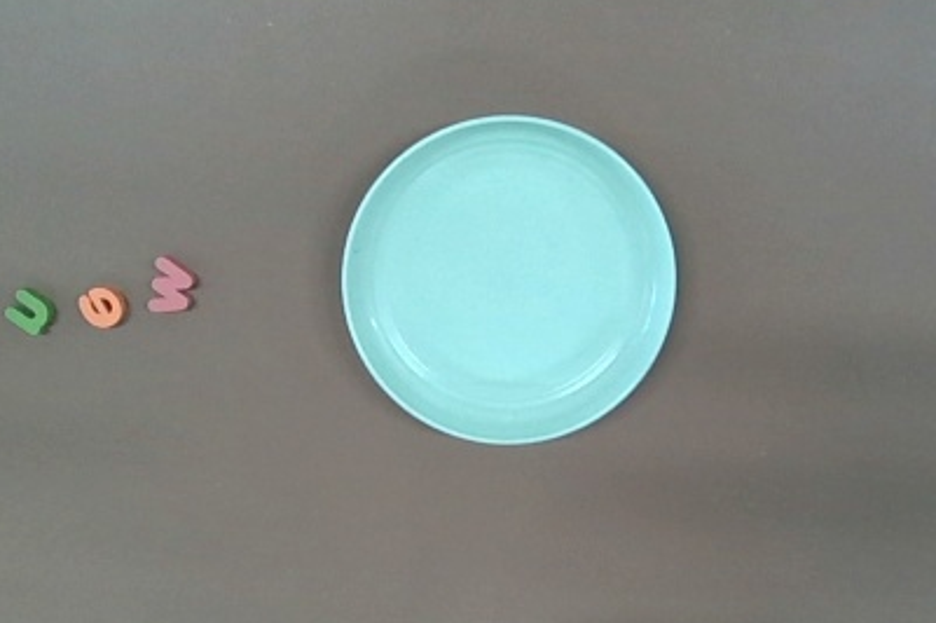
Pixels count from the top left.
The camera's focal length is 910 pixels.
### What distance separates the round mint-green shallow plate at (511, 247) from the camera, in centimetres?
55.4

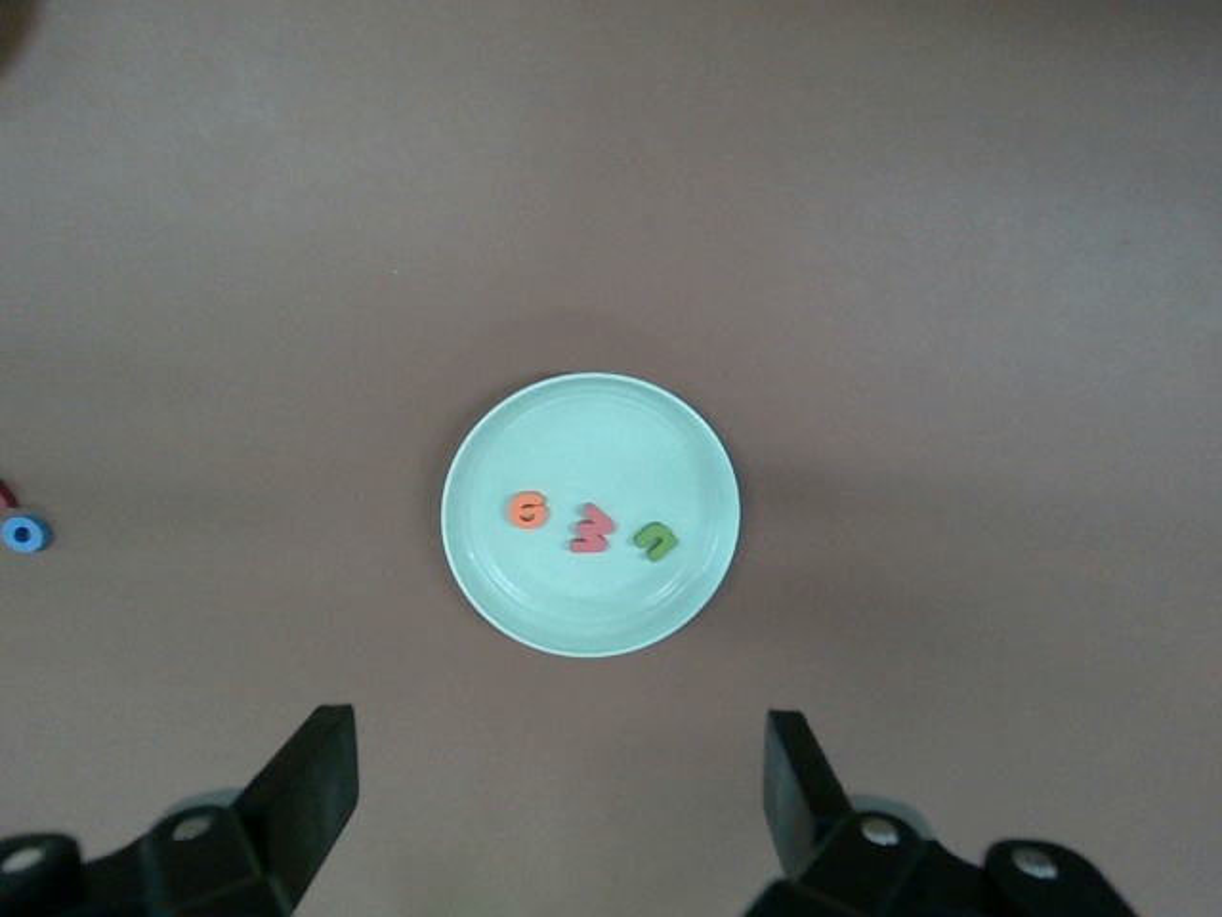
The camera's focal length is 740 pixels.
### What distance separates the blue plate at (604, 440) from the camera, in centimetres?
50.2

